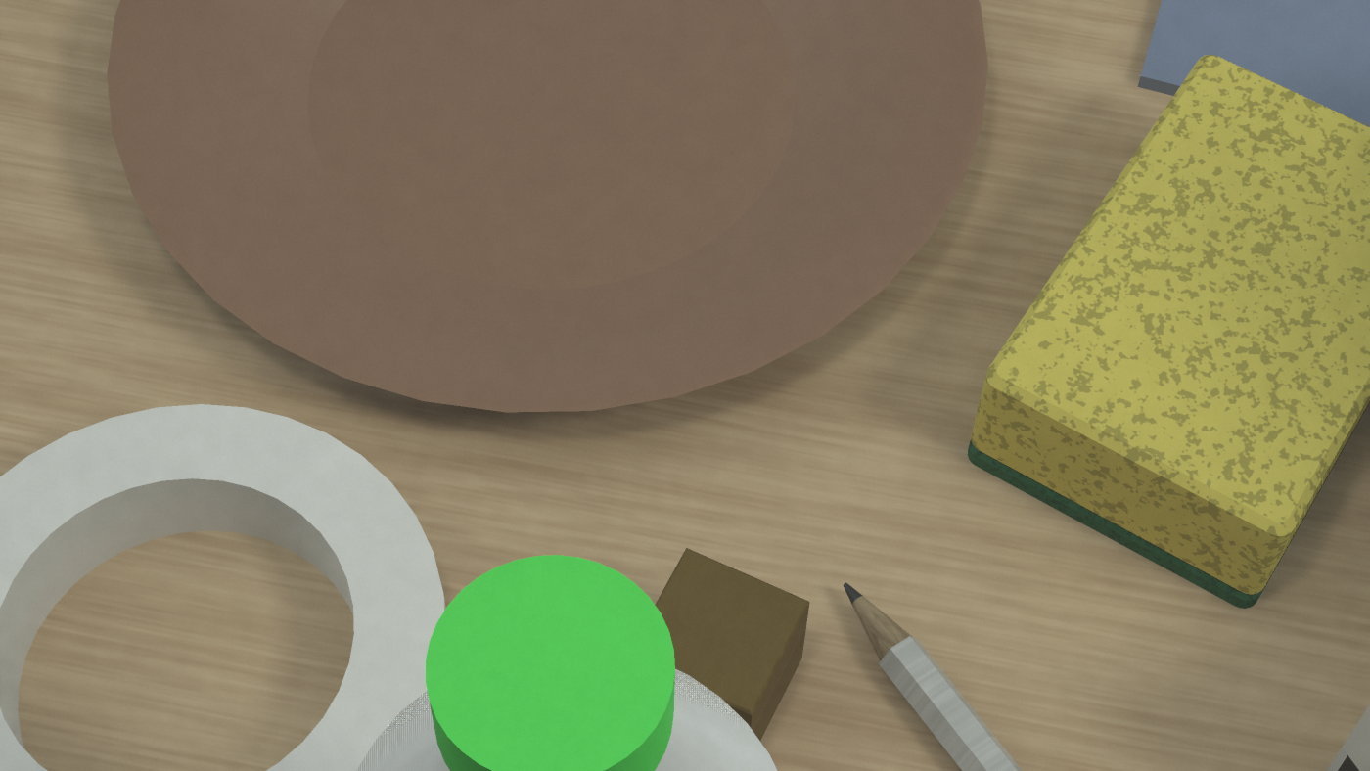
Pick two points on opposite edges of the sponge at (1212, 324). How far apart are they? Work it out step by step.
Actual size ≈ 11.8 cm
Edge pixels: (1096, 530), (1334, 111)
Size in the image = sqrt((1334 - 1096)^2 + (530 - 111)^2) = 482 px
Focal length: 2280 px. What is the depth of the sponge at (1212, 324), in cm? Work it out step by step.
Distance from the camera = focal length * actual size / size in the image = 2280 * 11.8 / 482 = 55.8 cm
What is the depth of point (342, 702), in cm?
47.4
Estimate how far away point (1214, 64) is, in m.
0.552
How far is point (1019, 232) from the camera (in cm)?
57.1
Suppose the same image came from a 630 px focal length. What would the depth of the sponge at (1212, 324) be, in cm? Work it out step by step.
Distance from the camera = focal length * actual size / size in the image = 630 * 11.8 / 482 = 15.4 cm
